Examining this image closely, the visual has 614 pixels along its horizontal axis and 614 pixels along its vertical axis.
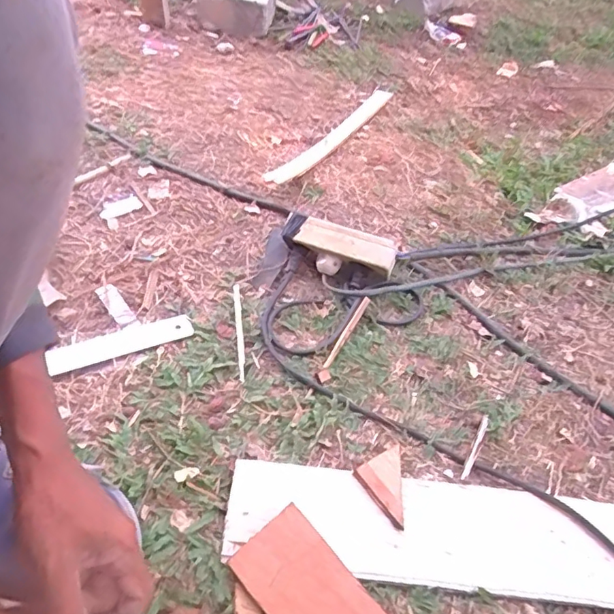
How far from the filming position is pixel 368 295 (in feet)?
2.310

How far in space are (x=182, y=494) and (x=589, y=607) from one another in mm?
383

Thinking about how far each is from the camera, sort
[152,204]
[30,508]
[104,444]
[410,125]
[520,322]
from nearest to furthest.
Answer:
[30,508]
[104,444]
[520,322]
[152,204]
[410,125]

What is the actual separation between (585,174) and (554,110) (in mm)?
261

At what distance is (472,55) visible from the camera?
4.625 feet

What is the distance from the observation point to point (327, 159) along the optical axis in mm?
942

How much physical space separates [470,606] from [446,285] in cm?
41.2

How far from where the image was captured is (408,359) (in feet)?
2.151

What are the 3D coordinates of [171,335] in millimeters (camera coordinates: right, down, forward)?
(-170, 35, 665)

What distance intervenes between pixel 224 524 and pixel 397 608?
0.550ft

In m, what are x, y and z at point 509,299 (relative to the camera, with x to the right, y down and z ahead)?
(0.290, -0.011, 0.758)

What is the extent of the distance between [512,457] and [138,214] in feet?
2.020

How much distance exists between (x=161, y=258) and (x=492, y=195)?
56.2 centimetres

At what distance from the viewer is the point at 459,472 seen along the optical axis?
0.551 meters

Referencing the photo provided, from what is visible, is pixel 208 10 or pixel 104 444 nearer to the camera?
pixel 104 444

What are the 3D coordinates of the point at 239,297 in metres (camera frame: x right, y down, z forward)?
(-0.090, -0.012, 0.705)

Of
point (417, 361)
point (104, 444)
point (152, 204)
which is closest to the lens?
point (104, 444)

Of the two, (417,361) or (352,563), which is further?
(417,361)

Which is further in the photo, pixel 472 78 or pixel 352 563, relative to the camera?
pixel 472 78

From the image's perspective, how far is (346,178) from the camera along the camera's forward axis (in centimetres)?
90.4

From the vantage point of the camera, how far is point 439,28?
1.495 metres

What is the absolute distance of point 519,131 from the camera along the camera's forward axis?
1.143m

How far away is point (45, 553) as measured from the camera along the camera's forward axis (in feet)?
1.212
